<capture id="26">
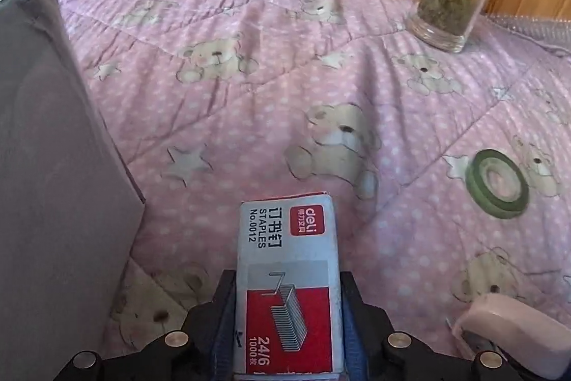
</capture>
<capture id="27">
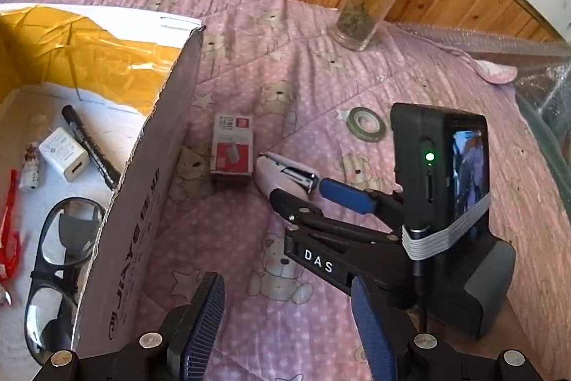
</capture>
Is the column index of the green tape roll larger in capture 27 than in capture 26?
No.
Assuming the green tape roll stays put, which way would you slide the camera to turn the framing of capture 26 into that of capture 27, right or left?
Right.
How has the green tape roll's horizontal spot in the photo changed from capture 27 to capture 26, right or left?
Right.
